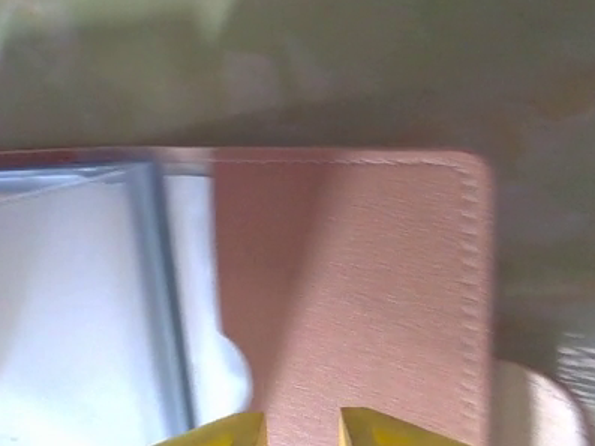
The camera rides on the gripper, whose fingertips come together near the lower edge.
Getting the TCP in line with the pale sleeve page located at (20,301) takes 5.6 cm to the left and 0.7 cm up.
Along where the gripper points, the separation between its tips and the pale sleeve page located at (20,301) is 2.9 cm.
